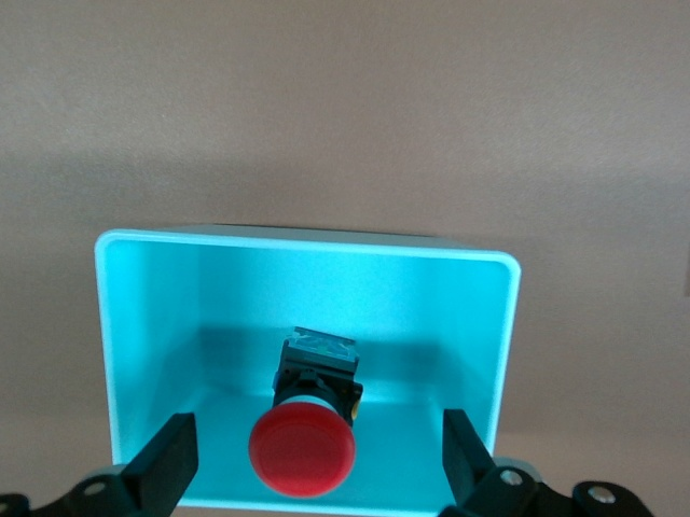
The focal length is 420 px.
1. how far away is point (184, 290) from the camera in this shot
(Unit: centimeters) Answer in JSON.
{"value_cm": 20.2}
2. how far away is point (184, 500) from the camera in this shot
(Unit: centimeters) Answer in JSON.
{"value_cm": 16.4}
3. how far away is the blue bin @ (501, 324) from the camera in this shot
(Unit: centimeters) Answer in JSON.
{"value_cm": 14.6}
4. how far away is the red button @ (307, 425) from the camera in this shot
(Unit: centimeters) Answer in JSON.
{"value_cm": 14.3}
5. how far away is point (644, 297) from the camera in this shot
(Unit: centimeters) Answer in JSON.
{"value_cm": 21.4}
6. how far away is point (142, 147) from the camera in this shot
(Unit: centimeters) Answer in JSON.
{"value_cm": 20.0}
